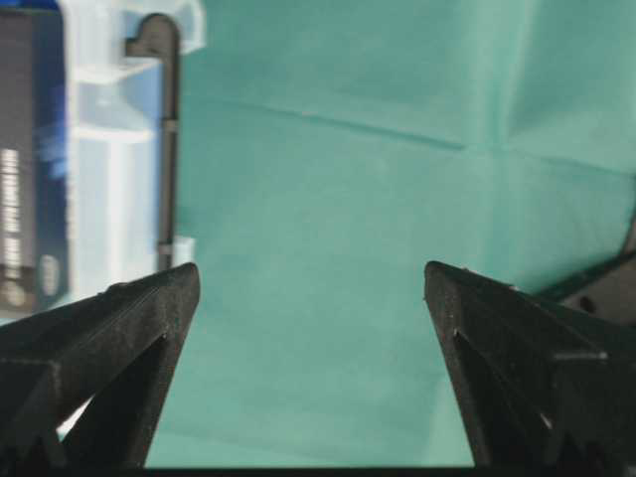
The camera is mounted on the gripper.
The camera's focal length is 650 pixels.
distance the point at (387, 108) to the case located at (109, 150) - 19 cm
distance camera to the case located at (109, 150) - 24 cm
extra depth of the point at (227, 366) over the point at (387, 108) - 6 cm
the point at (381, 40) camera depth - 37 cm
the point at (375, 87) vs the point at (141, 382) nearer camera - the point at (141, 382)
